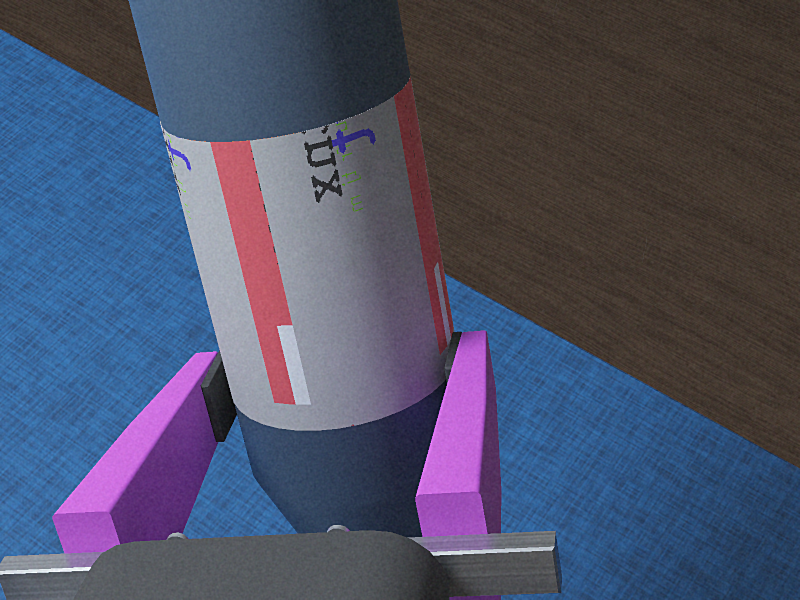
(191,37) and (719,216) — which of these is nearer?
(191,37)

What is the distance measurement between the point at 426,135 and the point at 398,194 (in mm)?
1461

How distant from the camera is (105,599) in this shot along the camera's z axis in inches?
9.94

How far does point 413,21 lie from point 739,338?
667 mm

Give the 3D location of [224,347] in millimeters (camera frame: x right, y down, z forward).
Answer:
(-43, 12, 327)

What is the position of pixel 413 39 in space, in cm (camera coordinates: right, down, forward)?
(1.9, -36.6, 186.3)

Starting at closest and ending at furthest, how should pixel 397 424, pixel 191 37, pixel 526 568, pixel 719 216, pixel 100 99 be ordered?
pixel 526 568
pixel 191 37
pixel 397 424
pixel 100 99
pixel 719 216

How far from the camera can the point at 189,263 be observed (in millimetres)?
612

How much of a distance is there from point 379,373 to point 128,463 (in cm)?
6.2

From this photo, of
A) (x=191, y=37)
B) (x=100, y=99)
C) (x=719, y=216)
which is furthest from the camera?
(x=719, y=216)

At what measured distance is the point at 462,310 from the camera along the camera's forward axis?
1.959 feet

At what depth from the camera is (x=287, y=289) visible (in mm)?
304

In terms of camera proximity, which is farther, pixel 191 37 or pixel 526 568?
pixel 191 37

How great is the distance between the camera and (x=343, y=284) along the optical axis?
304 mm

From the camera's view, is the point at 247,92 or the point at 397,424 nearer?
the point at 247,92

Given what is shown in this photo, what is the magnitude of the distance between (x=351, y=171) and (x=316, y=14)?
3.6 centimetres

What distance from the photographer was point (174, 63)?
0.940ft

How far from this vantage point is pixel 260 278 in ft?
0.997

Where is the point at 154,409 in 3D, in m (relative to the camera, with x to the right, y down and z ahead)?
(-0.059, 0.026, 0.320)

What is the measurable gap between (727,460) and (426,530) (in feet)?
1.033

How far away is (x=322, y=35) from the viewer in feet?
0.921

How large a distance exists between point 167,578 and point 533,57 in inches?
65.01

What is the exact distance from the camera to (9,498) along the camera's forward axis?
53.9 centimetres
